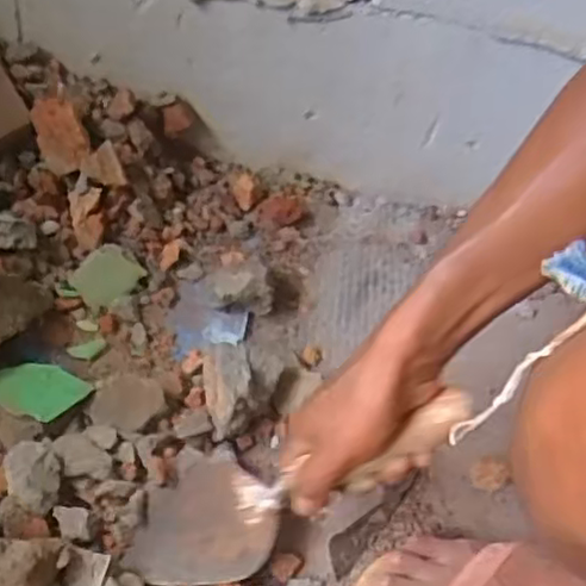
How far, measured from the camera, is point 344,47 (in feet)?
2.384

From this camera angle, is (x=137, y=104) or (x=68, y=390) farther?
(x=137, y=104)

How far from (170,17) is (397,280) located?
1.052 feet

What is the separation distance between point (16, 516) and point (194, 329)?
23.4 centimetres

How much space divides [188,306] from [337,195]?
220mm

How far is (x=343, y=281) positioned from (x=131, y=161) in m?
0.231

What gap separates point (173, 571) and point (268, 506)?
0.082 m

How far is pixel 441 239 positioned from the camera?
2.768 feet

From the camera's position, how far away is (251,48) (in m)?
0.724

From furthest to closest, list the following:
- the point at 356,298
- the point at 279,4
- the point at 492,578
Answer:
1. the point at 356,298
2. the point at 279,4
3. the point at 492,578

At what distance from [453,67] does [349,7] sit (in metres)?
0.108

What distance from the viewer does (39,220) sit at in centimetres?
69.9

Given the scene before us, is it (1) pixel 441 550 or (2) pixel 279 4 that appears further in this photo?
(2) pixel 279 4

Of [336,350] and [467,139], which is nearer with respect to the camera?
[336,350]

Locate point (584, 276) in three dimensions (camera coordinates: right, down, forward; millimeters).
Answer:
(99, -4, 299)

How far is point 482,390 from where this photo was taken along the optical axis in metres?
0.732

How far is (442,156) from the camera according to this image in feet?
2.690

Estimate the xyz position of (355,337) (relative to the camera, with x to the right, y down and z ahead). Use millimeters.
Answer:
(54, 42, 736)

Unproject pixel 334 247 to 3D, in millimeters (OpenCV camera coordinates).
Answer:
(37, -43, 805)

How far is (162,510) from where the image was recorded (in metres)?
0.566

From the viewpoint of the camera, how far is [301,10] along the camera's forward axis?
2.306 ft

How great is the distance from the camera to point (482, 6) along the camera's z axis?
0.704 metres

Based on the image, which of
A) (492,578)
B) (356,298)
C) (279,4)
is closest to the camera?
(492,578)
